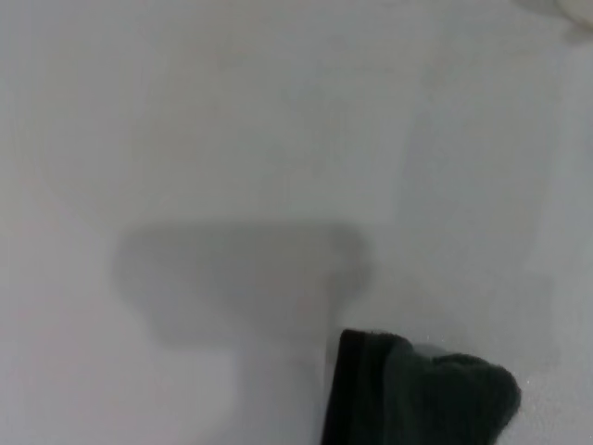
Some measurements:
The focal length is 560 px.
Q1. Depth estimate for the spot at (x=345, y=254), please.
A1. 23.6 cm

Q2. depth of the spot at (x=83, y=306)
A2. 23.6 cm

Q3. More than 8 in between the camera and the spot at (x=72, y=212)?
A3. Yes

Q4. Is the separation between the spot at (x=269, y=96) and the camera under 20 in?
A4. Yes

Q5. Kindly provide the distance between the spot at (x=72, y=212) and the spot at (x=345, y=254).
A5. 11.8 cm

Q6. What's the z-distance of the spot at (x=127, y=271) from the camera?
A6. 23.9 cm

